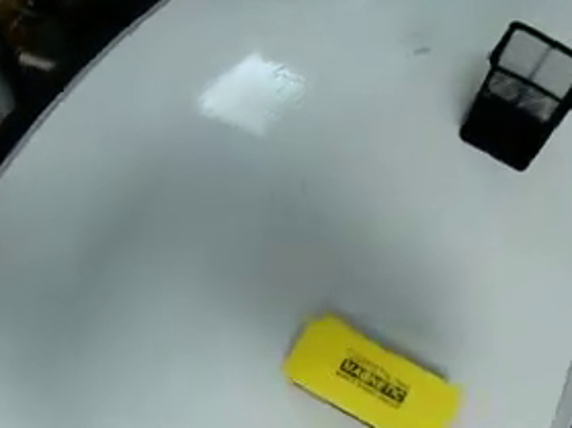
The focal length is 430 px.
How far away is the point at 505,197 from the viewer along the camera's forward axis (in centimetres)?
33.7

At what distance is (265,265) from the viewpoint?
324 millimetres

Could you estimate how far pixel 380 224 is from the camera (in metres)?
0.332

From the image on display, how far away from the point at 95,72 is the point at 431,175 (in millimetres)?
386

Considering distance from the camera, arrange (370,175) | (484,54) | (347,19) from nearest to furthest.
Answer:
(370,175), (484,54), (347,19)

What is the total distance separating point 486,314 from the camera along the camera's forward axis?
0.290 m

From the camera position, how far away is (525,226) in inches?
12.69

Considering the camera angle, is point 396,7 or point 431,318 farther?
point 396,7

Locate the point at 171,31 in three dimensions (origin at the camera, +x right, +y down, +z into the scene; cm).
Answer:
(-14.5, -21.3, 46.8)

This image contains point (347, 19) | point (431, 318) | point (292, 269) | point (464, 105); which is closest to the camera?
point (431, 318)

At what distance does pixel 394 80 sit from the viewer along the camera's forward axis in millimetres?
406

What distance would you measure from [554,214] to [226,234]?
28.0 centimetres

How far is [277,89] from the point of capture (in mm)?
408

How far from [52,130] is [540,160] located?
0.498 meters

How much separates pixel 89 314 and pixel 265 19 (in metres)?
0.354

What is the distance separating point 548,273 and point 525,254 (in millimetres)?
25

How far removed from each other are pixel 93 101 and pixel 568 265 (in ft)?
1.616

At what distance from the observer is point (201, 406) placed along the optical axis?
0.278 metres

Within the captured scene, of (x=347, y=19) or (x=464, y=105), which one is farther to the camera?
(x=347, y=19)

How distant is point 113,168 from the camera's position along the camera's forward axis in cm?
38.1

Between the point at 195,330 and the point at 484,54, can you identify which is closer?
the point at 195,330

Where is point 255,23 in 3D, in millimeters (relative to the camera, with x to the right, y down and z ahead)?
(-45, -215, 461)

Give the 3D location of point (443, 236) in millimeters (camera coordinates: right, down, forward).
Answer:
(124, 17, 324)
